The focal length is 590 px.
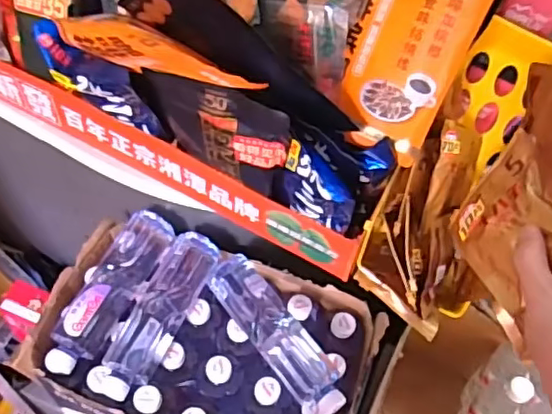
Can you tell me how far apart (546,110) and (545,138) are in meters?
0.021

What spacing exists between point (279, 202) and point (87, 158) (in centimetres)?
30.4

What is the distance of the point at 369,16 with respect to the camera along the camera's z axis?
1.848 ft

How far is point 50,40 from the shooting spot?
0.634 m

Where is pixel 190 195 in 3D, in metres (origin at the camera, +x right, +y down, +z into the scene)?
(-0.107, -0.011, 0.748)

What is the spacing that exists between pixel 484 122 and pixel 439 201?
14.8 centimetres

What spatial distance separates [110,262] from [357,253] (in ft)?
1.071

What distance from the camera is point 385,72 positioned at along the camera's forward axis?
1.829ft

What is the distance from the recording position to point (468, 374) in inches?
36.24

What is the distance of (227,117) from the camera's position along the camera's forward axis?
587mm

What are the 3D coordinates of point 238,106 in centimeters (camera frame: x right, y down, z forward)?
(-3.5, -9.1, 56.8)

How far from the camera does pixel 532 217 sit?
1.455 ft

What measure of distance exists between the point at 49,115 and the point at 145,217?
0.181 meters

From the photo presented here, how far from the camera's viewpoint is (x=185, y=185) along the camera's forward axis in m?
0.741

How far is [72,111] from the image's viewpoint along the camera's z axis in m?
0.766

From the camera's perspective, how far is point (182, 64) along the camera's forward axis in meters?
0.519

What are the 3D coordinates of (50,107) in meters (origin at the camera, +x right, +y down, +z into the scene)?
(-0.291, -0.124, 0.781)

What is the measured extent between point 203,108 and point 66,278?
1.135ft
